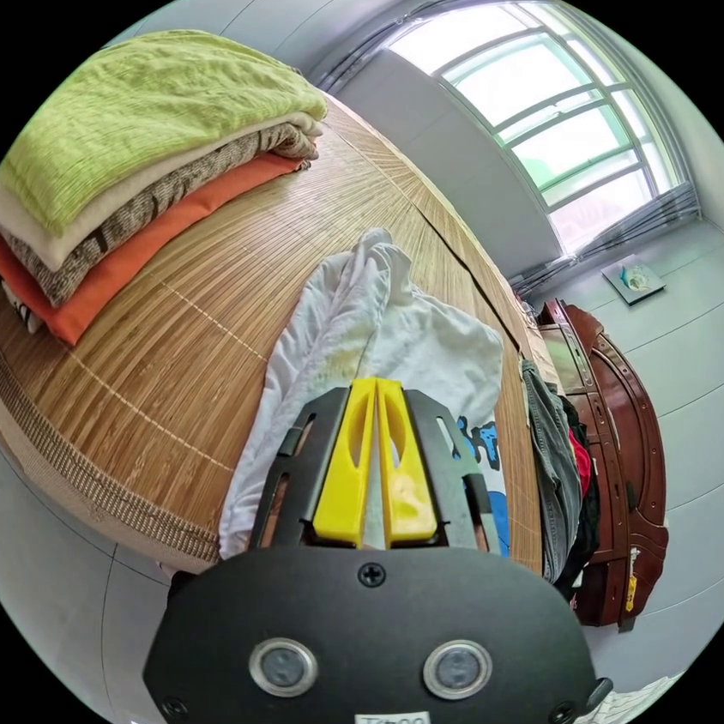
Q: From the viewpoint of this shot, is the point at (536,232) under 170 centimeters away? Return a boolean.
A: false
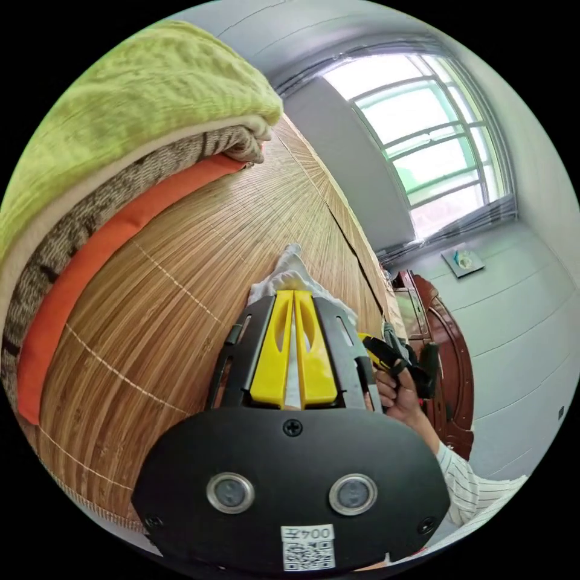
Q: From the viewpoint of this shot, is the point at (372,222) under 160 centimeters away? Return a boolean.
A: false
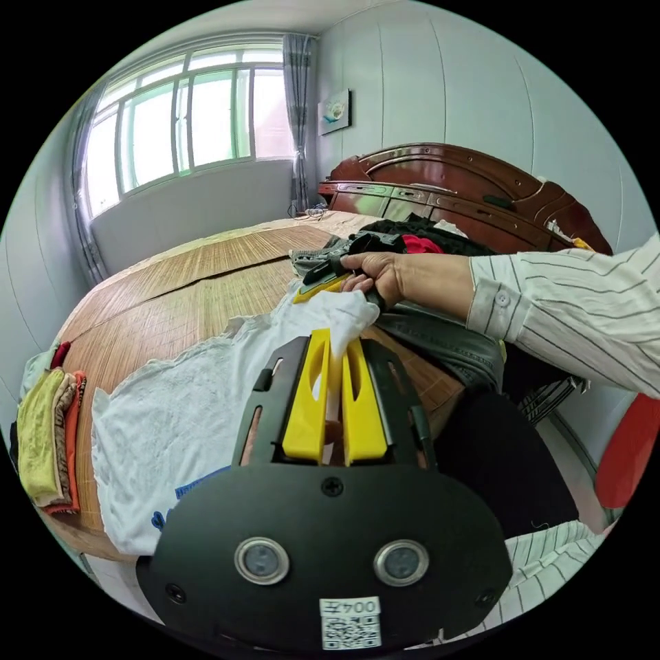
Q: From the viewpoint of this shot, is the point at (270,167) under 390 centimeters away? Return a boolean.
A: true
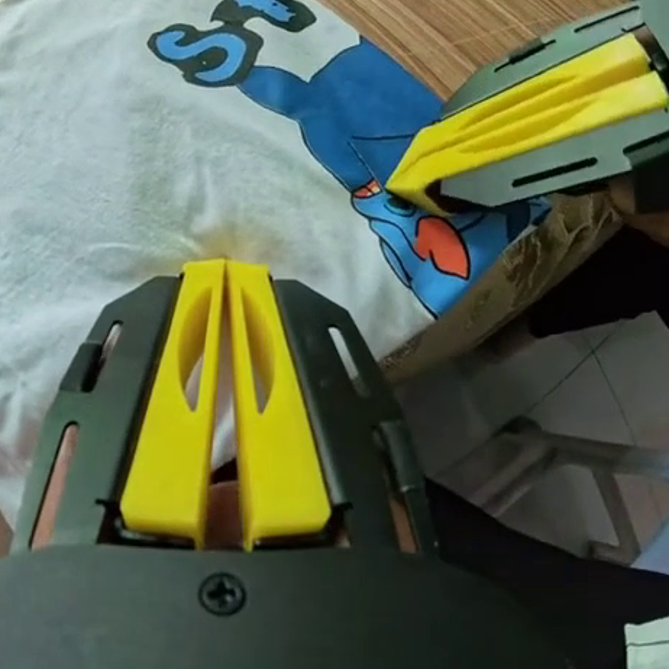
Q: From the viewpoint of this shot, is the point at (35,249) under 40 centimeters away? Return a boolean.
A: true
